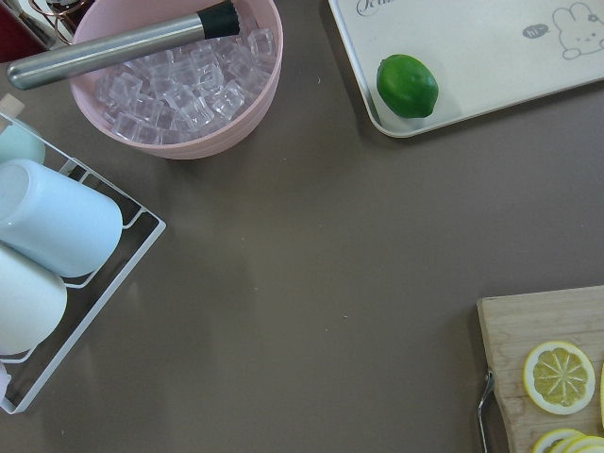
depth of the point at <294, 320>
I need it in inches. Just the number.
16
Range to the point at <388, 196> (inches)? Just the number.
17
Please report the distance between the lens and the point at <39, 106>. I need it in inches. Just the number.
20
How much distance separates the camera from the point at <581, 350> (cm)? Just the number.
37
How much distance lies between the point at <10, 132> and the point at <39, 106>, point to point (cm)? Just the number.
22
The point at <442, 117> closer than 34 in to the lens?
Yes.
